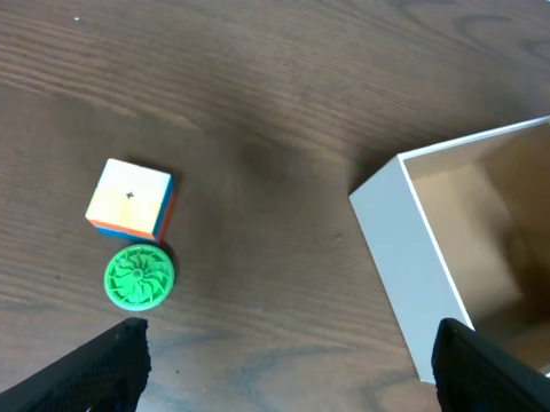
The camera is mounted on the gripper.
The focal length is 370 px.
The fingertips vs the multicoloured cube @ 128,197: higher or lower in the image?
Lower
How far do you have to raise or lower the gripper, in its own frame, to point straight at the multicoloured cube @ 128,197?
4.5 cm down
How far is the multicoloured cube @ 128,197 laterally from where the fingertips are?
11.8 cm left
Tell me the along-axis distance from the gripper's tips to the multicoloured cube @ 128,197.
About 18.3 cm
